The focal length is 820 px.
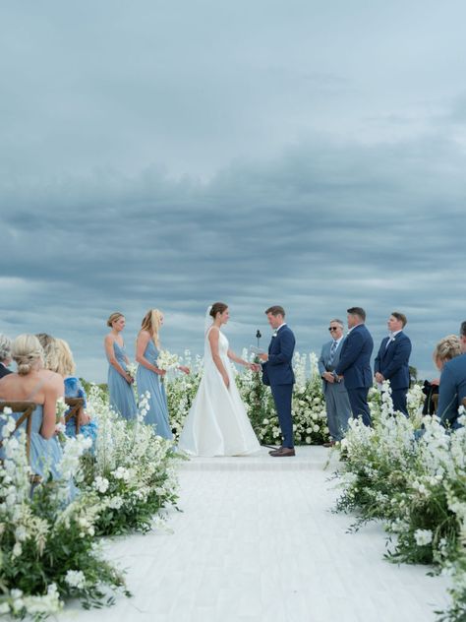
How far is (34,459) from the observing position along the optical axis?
6.17 m

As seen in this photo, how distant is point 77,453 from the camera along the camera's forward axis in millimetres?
5164

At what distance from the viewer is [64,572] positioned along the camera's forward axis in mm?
5121

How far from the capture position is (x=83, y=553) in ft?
16.9

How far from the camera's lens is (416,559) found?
6.05 metres

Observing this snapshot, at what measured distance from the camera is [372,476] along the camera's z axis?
782 centimetres

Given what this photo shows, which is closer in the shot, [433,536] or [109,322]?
[433,536]

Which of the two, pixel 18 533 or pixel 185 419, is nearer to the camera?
pixel 18 533

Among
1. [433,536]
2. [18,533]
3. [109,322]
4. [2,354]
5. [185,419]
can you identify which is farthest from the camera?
[185,419]

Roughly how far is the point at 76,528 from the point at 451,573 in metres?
2.30

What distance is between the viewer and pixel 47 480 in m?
5.46

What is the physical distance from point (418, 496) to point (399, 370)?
6.95 metres

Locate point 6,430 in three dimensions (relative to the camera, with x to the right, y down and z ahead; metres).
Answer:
(-1.34, 0.71, 4.86)

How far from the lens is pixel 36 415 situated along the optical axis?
6215 millimetres

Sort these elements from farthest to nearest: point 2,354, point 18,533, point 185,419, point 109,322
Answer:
point 185,419 → point 109,322 → point 2,354 → point 18,533

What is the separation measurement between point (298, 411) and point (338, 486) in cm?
770

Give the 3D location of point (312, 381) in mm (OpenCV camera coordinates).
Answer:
(1578, 1402, 16391)

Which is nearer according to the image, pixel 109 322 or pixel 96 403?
pixel 96 403

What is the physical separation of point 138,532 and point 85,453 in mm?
956

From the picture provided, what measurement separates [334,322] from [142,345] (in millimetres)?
3476

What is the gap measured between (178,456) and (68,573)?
4341mm

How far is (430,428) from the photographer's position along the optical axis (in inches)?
242

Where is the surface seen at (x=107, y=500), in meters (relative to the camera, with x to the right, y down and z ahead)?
(-0.83, 1.26, 5.47)
